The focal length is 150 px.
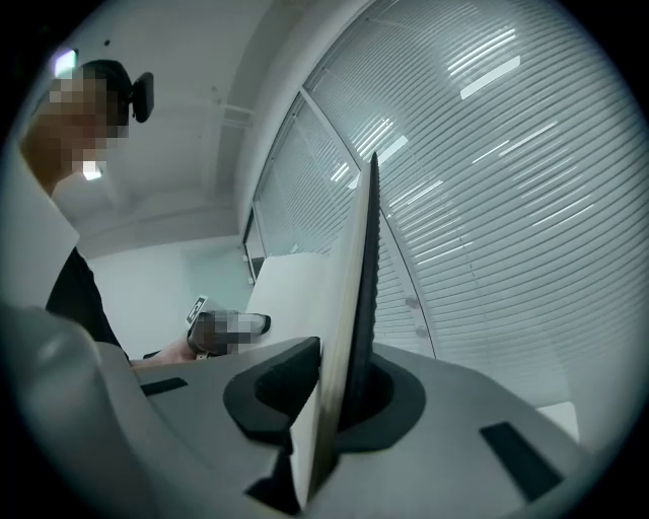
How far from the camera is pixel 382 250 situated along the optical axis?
53.3 cm

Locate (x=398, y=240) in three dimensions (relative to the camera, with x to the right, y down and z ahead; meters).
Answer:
(0.244, -0.059, 0.483)

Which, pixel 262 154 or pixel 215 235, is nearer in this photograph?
pixel 262 154

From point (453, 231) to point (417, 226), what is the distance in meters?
0.109

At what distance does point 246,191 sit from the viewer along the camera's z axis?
1625mm

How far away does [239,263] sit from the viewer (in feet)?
7.077

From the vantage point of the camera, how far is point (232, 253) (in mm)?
2148

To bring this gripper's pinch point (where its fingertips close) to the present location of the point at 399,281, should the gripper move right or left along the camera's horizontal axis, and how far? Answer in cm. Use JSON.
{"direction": "right", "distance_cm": 26.3}

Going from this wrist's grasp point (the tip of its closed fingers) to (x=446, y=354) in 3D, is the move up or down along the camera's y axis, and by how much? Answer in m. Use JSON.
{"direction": "down", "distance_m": 0.257}

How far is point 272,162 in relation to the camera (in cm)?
114.3

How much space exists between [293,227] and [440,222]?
836 millimetres

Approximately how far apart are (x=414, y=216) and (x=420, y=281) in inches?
8.12

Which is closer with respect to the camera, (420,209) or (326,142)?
(420,209)

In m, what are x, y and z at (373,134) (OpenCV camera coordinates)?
(0.184, -0.472, 0.473)

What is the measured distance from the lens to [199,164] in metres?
1.715

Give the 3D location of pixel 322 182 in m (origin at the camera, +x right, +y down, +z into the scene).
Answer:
(-0.012, -0.383, 0.728)

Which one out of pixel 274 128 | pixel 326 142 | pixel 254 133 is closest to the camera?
pixel 326 142

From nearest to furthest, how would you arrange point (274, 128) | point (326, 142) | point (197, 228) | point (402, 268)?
1. point (402, 268)
2. point (326, 142)
3. point (274, 128)
4. point (197, 228)

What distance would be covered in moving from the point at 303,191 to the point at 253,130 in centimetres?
136.8

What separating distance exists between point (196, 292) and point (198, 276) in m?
0.239

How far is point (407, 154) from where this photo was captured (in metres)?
0.406

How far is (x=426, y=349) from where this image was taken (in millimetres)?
434

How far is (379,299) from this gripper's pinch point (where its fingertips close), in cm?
52.1

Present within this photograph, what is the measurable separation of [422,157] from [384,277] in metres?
0.424

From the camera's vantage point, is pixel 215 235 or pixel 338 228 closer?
pixel 338 228

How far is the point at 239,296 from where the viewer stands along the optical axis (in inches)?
80.02

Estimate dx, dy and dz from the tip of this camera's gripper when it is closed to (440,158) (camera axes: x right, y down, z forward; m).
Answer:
(0.341, -0.343, 0.228)
